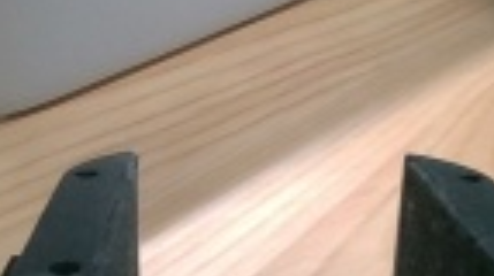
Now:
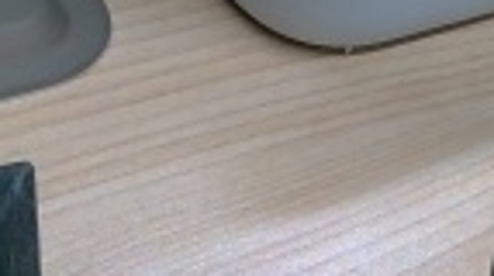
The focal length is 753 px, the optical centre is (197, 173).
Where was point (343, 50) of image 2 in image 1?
[19, 119]
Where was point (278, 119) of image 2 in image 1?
out of view
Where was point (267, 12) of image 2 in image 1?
out of view
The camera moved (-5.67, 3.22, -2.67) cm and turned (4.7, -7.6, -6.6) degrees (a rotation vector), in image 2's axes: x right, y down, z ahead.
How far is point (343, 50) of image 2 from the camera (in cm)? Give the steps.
In image 1: (19, 119)
Lens distortion: small
Corrected for the turn = (19, 119) rotated by (-4.7, 7.6, 6.6) degrees = (126, 167)
Parallax in x = 126 - 343 = -217 px
Pixels from centre = 126 - 197 = -71 px
Depth = (focal length * move right - pixels from centre * move ahead) / parallax = (753 * (-5.67) - (-71) * (-2.67)) / (-217) = (-4269.51 - 189.57) / (-217) = -4459.08 / (-217) = 20.5 cm
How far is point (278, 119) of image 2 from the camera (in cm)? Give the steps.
In image 1: out of view, so can't triangulate
Depth by eye ~ 18.1 cm
